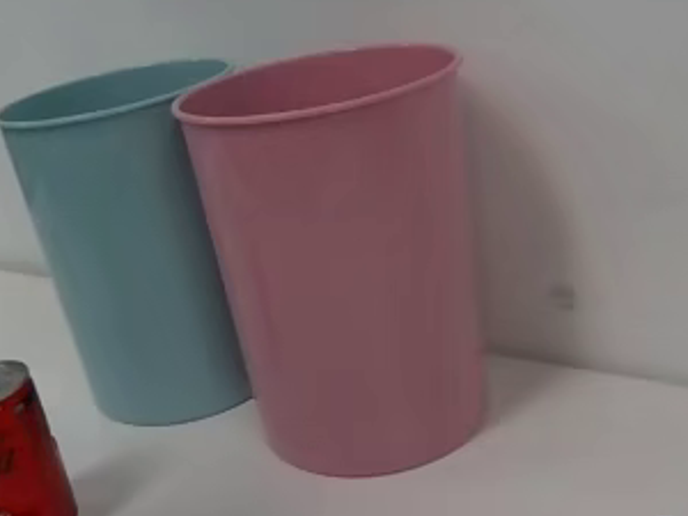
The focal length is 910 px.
Would the pink bin @ x=340, y=232 make it through a 200 mm-wide passage? Yes or no?
Answer: yes
I'm curious how long the pink bin @ x=340, y=232 is.
Answer: Around 264 mm long.
distance camera the can @ x=5, y=446
Answer: I'd say 493 mm.
Not the pixel distance, the real one: how far is the pink bin @ x=340, y=232 from the light blue bin @ x=111, y=191?
Answer: approx 165 mm
Guess how far the light blue bin @ x=111, y=191 is from the lens.
Answer: It's 553 mm away.
